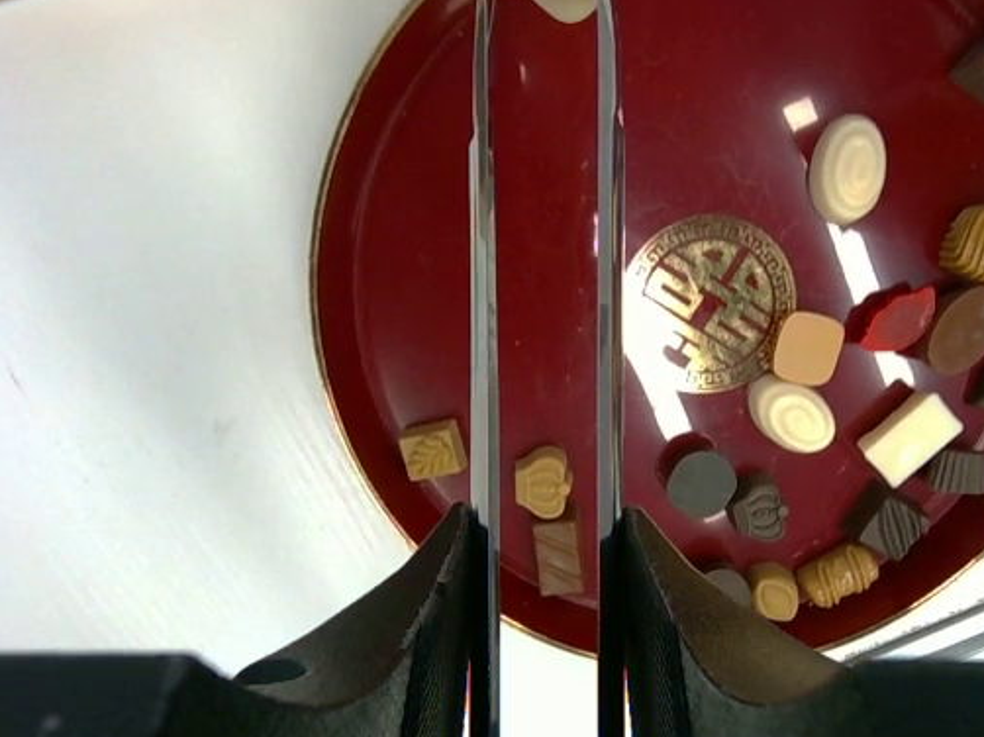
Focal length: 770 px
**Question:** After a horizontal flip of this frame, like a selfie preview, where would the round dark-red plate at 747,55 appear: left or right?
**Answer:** left

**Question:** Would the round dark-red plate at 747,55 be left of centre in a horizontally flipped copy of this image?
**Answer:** yes

